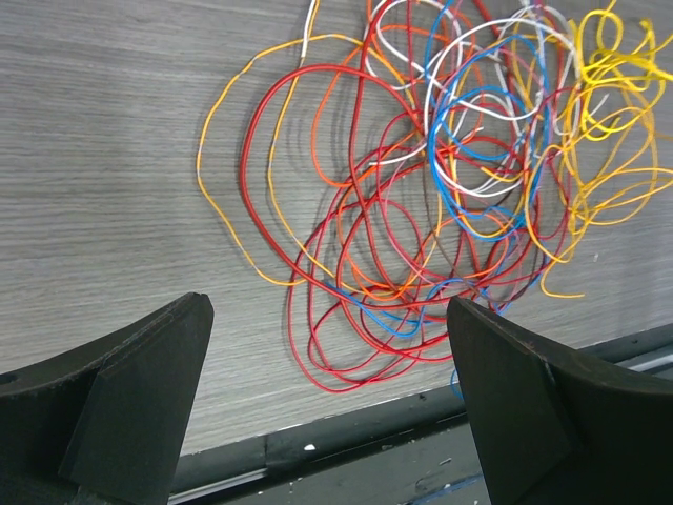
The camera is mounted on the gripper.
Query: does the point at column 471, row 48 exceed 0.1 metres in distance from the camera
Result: Yes
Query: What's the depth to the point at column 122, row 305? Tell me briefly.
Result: It's roughly 0.222 metres from the lens.
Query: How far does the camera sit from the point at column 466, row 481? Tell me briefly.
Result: That's 0.377 metres.
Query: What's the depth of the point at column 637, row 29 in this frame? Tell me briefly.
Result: The depth is 0.377 metres.
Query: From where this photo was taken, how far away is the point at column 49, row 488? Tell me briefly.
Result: It's about 0.069 metres away.
